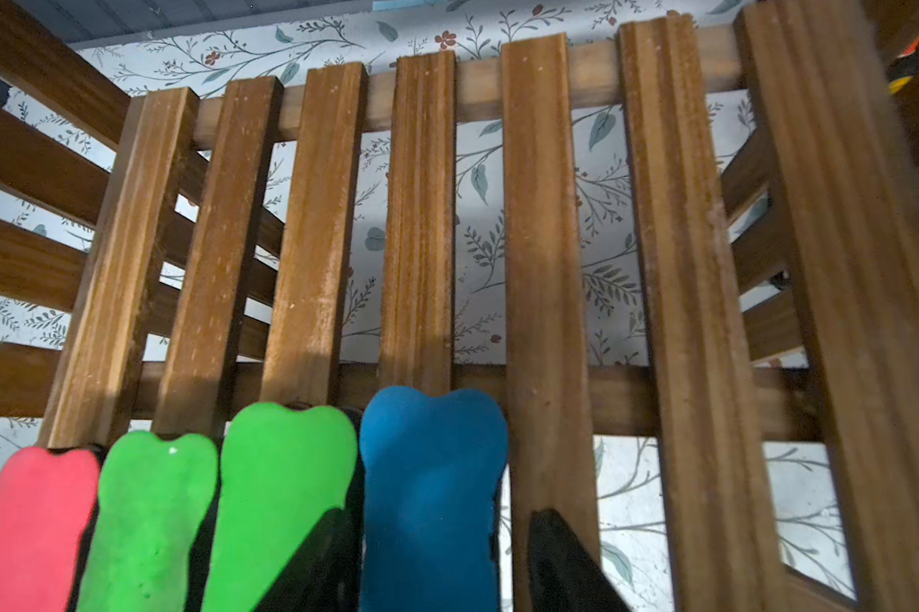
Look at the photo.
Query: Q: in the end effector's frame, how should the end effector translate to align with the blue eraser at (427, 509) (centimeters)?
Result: left 0.5 cm, up 0.1 cm
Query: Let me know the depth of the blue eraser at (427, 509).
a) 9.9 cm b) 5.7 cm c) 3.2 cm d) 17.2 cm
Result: a
